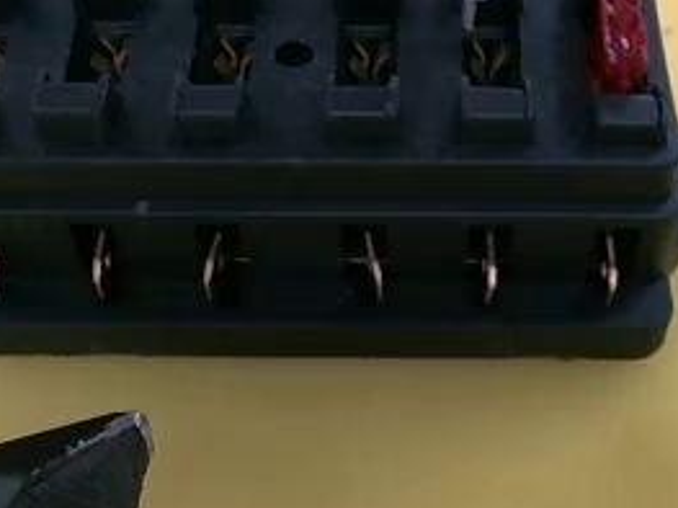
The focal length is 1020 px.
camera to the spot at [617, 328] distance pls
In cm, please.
12.7 centimeters
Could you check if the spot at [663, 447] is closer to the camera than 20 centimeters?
yep
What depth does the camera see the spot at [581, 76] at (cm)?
12.7 centimeters
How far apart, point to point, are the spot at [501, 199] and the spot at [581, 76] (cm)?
1.9 centimeters
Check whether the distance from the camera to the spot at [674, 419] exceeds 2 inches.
yep
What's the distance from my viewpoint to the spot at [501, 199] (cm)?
12.4 centimeters
